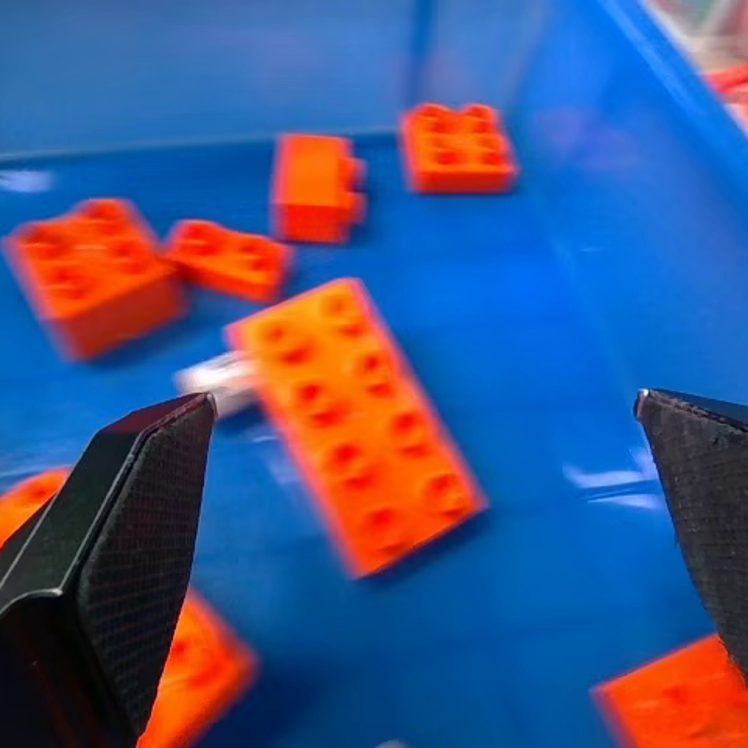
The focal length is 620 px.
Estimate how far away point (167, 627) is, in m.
0.079
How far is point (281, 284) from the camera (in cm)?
17.8
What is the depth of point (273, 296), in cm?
17.4
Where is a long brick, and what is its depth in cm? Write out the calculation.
Pixel: (352, 418)
Opposite edges: (293, 298), (422, 546)
Size in the image = √((422 − 293)² + (546 − 298)²) = 280 px
Actual size ≈ 6.6 cm
Depth = focal length × actual size / size in the image = 620 × 6.6 / 280 = 14.6 cm
